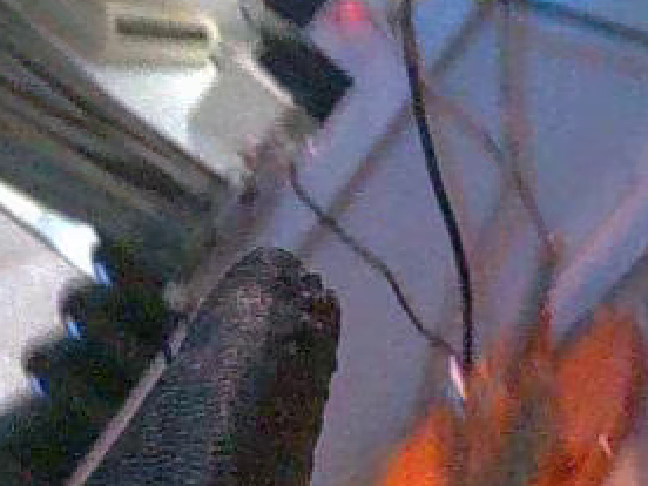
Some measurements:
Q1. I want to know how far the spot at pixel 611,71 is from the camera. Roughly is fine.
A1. 24 in

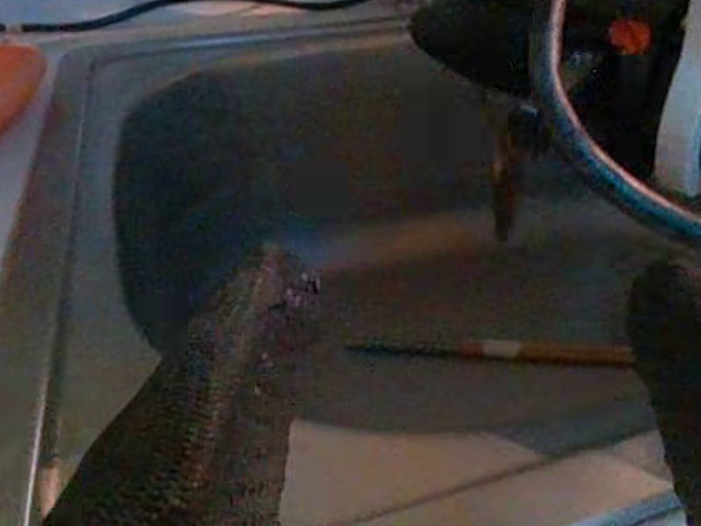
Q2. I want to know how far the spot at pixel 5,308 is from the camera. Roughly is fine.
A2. 8 in

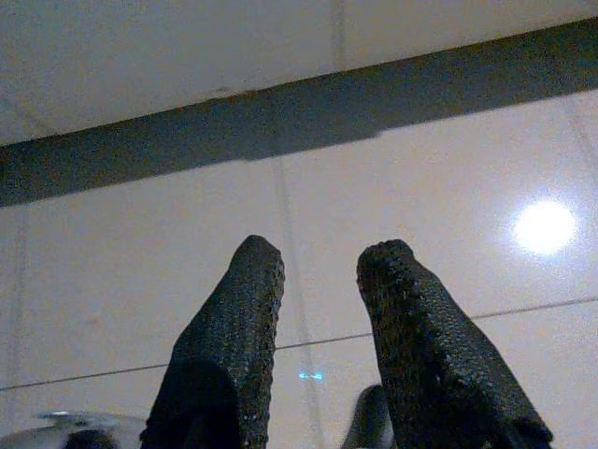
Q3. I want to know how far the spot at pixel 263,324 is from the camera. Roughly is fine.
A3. 3 in

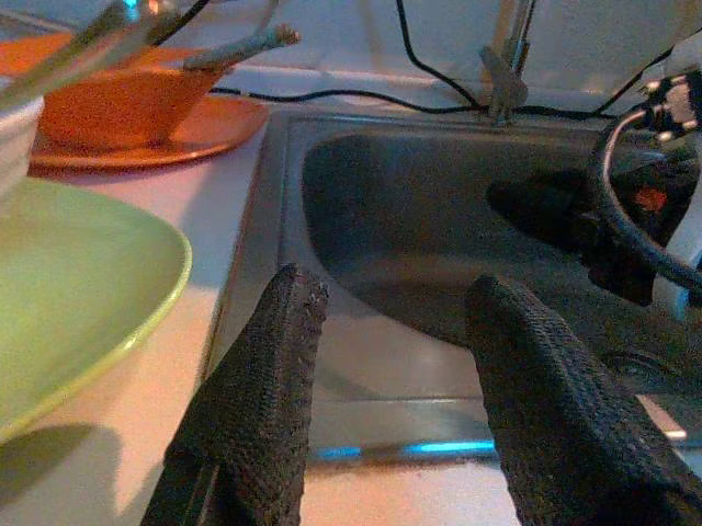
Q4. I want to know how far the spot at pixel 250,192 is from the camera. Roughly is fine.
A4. 11 in

